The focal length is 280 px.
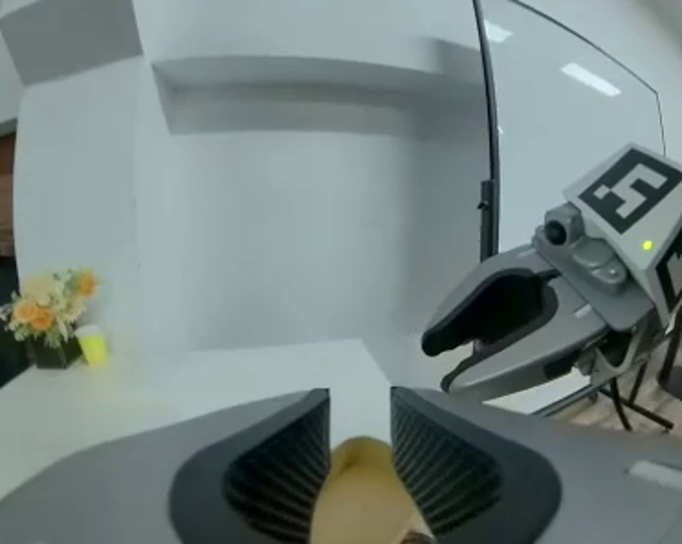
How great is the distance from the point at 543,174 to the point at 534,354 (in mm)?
714

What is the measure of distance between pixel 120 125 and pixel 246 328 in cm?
63.7

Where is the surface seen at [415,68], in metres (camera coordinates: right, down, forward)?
(0.199, -0.556, 0.627)

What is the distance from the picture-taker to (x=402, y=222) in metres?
0.85

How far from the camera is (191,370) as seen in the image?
0.53 metres

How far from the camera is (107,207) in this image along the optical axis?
0.53m

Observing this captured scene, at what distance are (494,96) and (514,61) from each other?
0.15 meters

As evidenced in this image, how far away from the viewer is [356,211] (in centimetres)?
81.8

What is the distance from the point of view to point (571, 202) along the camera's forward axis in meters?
0.14

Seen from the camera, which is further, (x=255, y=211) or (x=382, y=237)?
(x=382, y=237)

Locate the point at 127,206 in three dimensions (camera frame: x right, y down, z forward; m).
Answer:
(-0.490, -0.144, 0.538)

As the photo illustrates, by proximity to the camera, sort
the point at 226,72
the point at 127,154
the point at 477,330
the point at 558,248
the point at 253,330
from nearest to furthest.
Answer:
the point at 558,248 → the point at 477,330 → the point at 127,154 → the point at 226,72 → the point at 253,330

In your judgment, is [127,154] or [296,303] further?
[296,303]

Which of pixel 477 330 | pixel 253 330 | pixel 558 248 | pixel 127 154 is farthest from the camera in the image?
pixel 253 330

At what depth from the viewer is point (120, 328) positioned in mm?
572

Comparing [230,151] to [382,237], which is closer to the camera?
[230,151]

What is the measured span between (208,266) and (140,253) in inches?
8.43

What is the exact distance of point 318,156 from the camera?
770 millimetres

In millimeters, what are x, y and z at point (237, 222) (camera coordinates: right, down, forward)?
(-296, -139, 756)

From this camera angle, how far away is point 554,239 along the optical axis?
0.517 ft

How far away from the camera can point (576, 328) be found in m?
0.12

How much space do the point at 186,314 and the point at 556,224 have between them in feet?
2.85

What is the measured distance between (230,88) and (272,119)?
16.2 centimetres
